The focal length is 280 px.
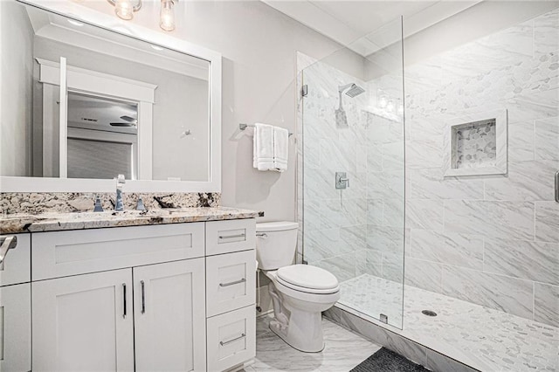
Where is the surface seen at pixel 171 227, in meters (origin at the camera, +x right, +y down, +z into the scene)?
(-0.48, 0.19, 1.26)

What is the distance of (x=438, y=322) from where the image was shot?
195cm

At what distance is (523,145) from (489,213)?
0.56 metres

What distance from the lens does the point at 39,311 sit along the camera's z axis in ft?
3.20

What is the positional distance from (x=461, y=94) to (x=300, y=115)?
1.38 meters

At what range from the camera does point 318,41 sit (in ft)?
8.75

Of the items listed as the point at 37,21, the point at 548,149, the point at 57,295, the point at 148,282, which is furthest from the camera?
the point at 548,149

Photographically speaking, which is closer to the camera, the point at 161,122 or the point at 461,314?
the point at 161,122

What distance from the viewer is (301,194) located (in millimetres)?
2484

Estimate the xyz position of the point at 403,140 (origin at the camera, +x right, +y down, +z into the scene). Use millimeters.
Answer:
(851, -316, 1935)

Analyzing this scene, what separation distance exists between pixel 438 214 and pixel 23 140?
2.96 m

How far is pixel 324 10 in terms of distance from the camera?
2.39m

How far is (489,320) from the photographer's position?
6.58 feet

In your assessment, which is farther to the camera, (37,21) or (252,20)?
(252,20)

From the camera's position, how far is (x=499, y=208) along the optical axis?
2.18 meters

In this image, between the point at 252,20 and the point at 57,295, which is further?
the point at 252,20

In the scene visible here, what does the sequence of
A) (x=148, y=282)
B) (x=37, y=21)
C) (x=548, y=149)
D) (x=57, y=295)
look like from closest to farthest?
(x=57, y=295)
(x=148, y=282)
(x=37, y=21)
(x=548, y=149)

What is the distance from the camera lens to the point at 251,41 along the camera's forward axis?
2.19 metres

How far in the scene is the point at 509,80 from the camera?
2.14 metres

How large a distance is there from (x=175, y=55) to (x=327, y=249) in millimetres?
1896

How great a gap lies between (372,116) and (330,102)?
1.28 feet

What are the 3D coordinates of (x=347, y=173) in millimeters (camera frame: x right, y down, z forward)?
(594, -111, 2467)

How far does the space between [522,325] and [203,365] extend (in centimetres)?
213
